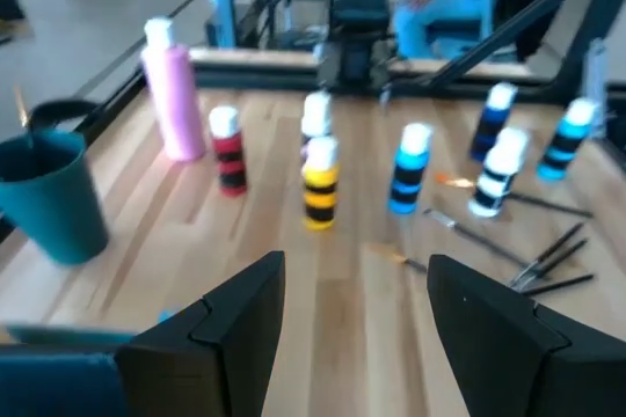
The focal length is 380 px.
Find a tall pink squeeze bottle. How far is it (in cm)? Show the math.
Position in the image: (168, 70)
Endpoints: (152, 93), (193, 84)
Span in the image = sqrt((193 - 152)^2 + (93 - 84)^2) = 42 px
Actual span: about 4.8 cm
Depth = focal length * actual span / span in the image = 380 * 4.8 / 42 = 43.4 cm
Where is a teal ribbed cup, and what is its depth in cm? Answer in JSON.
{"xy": [44, 196], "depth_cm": 29.4}
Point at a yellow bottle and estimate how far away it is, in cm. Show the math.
Position in the image: (320, 166)
Endpoints: (304, 183), (336, 183)
Span in the image = 336 - 304 = 32 px
Actual span: about 3.2 cm
Depth = focal length * actual span / span in the image = 380 * 3.2 / 32 = 38.0 cm
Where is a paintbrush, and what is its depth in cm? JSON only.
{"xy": [398, 258], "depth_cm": 37.5}
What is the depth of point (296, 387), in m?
0.28
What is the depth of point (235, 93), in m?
0.64
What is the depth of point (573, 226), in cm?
41.9
